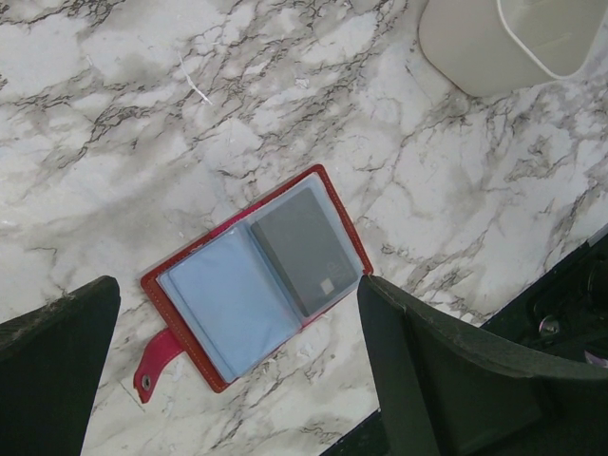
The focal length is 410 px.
How far must the jaws travel forward to reach the level of the wallet?
a) 1.7 cm
b) 8.1 cm
c) 3.7 cm
b
Before grasping the grey credit card, does the gripper need to go left?
a) Yes
b) No
b
what's the forward distance to the grey credit card from the fingertips along the approach axis
a) 11.2 cm
b) 5.4 cm
c) 1.2 cm
d) 2.6 cm
a
distance left right from fingers to the wallet?
Right: 0.2 cm
